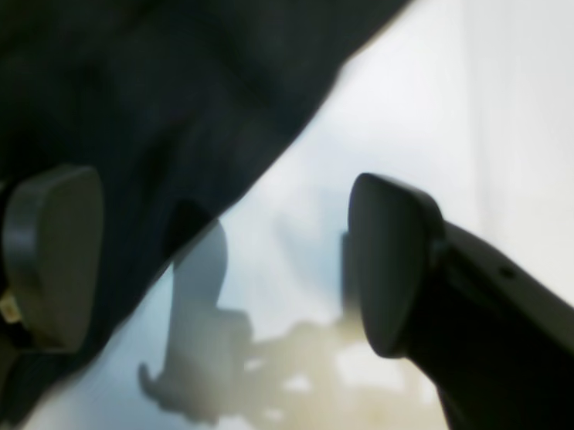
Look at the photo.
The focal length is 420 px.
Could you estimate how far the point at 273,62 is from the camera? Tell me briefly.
The camera is 16cm from the point at 273,62.
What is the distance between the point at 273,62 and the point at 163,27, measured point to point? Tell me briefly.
Looks like 5cm.
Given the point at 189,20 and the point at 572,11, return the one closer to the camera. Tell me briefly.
The point at 572,11 is closer to the camera.
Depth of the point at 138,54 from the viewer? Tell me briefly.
It's about 17cm away.
